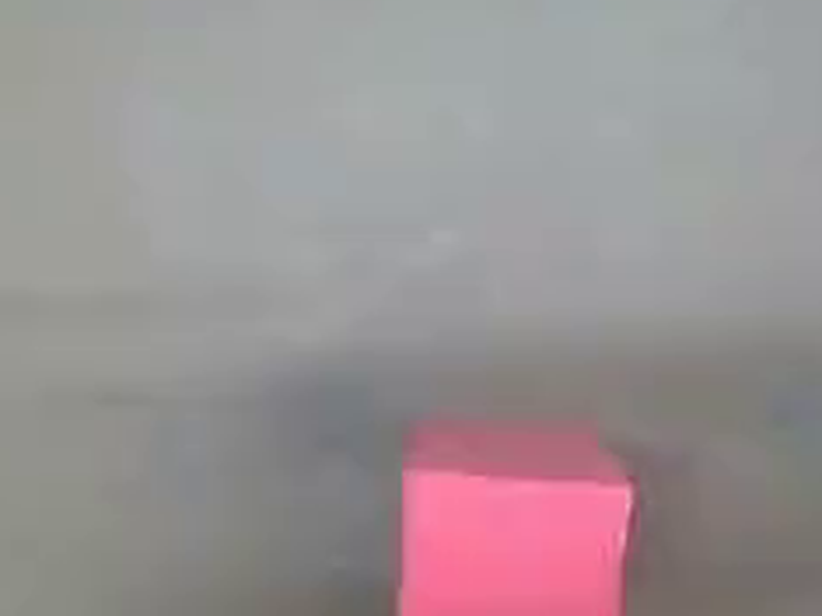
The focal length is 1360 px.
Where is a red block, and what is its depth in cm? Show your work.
Location: (519, 512)
Edges: (403, 557), (620, 567)
Size in the image = √((620 - 403)² + (567 - 557)²) = 217 px
Real size ≈ 5.7 cm
Depth = focal length · real size / size in the image = 1360 · 5.7 / 217 = 35.7 cm
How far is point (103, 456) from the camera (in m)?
0.49
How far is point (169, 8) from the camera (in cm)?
46.0
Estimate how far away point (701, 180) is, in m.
0.46
